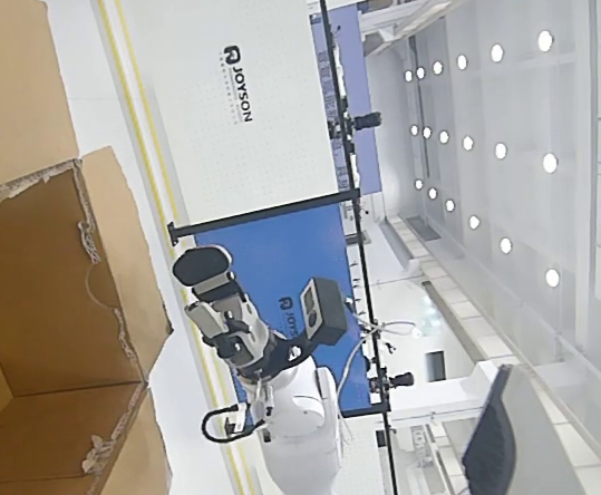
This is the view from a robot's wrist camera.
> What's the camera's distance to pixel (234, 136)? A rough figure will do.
Approximately 307 cm.
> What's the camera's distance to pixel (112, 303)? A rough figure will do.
Approximately 49 cm.
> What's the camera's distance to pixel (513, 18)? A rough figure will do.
Approximately 756 cm.
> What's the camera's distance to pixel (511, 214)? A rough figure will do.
Approximately 783 cm.
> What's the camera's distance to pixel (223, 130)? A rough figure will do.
Approximately 306 cm.
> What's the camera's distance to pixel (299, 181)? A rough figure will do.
Approximately 315 cm.
